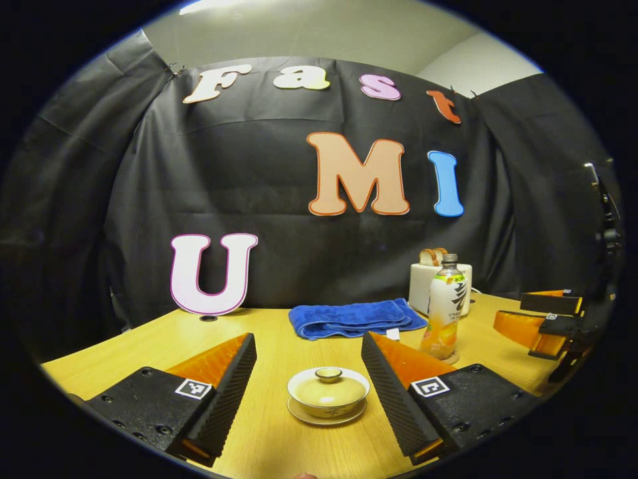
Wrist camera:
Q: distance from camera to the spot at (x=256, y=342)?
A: I'd estimate 37.3 centimeters.
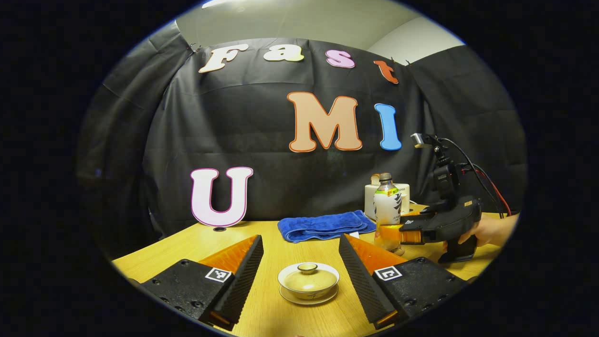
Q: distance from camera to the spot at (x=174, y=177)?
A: I'd estimate 52.2 centimeters.
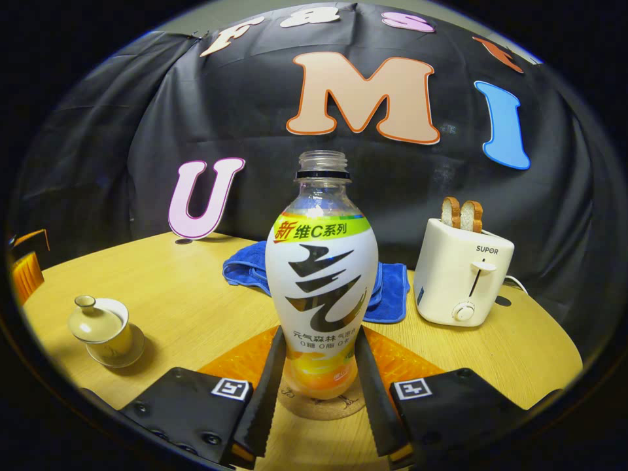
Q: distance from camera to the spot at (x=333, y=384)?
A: I'd estimate 11.2 centimeters.
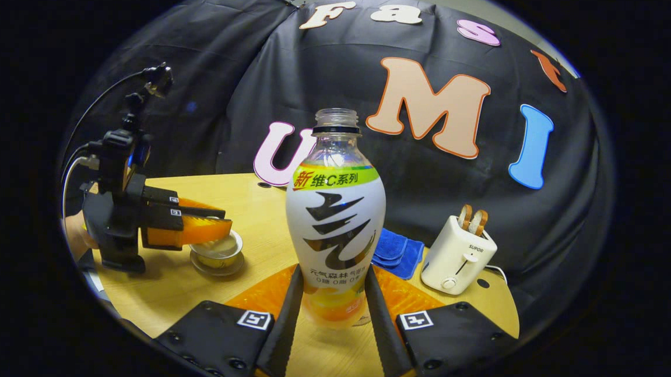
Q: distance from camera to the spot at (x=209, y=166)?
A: I'd estimate 81.0 centimeters.
